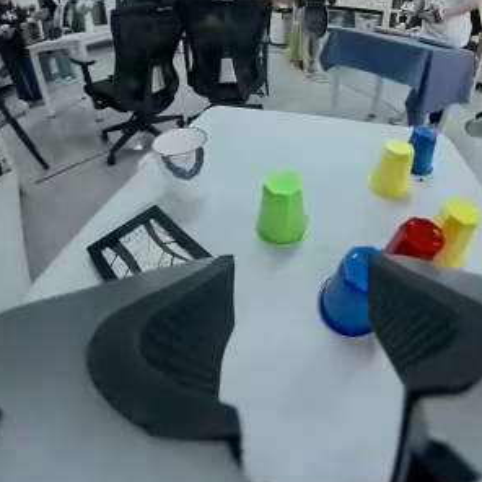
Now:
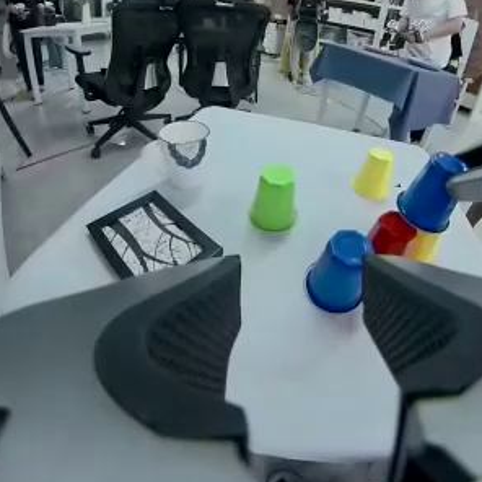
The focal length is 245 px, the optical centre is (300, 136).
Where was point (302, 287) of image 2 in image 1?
[315, 306]
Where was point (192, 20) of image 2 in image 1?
[193, 18]
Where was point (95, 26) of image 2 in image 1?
[100, 34]
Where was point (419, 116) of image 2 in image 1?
[435, 97]
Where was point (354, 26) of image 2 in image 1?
[361, 9]
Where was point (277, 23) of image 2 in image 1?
[283, 12]
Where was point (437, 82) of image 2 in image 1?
[452, 60]
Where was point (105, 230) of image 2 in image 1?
[104, 252]
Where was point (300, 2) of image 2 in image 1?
out of view
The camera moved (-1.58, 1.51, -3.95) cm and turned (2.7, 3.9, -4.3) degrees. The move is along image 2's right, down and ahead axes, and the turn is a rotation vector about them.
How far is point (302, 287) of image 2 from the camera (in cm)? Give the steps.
In image 1: (315, 306)
Lens distortion: too large to triangulate
Depth ≈ 26.2 cm
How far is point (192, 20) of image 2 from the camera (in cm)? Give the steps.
In image 1: (193, 18)
Lens distortion: too large to triangulate
Depth ≈ 124.3 cm
